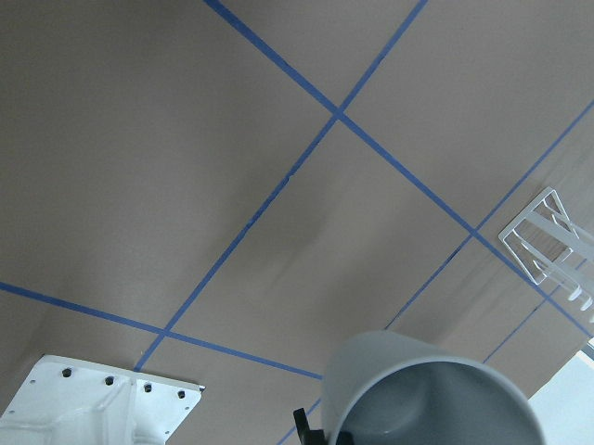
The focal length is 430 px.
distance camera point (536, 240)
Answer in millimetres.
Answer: approx. 884mm
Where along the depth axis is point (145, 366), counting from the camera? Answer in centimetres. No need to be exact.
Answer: approx. 64cm
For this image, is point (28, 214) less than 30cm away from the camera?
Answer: no
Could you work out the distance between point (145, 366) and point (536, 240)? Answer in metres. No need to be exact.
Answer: approx. 0.78m
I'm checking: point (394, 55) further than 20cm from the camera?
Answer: yes
